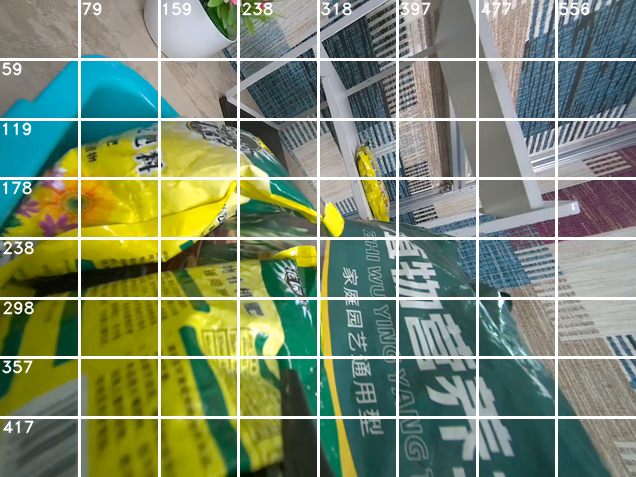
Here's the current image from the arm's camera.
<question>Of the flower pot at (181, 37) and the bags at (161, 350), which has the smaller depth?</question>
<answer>The bags.</answer>
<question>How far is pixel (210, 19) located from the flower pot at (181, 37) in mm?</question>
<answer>46 mm.</answer>
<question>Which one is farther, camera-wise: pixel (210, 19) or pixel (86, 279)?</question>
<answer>Pixel (210, 19).</answer>
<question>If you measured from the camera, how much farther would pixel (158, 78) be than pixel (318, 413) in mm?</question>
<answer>206 mm.</answer>
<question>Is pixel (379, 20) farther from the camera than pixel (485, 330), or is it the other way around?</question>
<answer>Pixel (379, 20).</answer>
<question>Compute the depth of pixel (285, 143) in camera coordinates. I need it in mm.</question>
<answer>679 mm.</answer>
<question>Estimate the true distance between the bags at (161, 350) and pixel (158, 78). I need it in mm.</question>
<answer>350 mm.</answer>
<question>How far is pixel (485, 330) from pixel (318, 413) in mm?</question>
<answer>136 mm.</answer>
